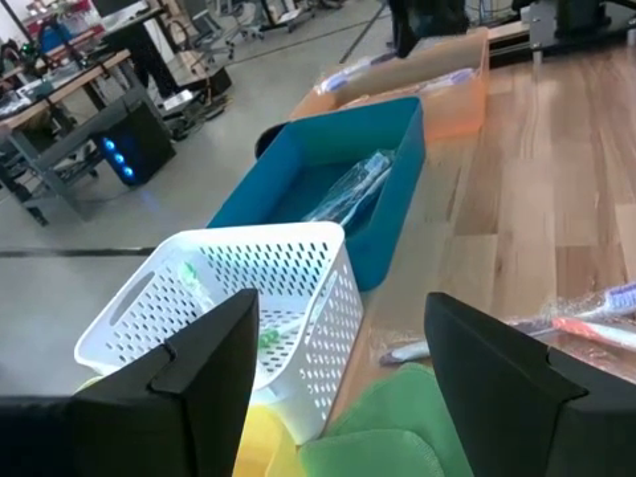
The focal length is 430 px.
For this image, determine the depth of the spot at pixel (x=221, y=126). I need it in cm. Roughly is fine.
382 centimeters
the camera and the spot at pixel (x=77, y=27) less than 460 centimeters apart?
yep
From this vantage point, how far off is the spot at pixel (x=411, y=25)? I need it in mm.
452 millimeters
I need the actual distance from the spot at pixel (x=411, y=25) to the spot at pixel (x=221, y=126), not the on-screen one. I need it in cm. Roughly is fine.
358 centimeters
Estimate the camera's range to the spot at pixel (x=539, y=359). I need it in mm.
70 millimeters
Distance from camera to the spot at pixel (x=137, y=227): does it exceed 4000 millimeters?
nope
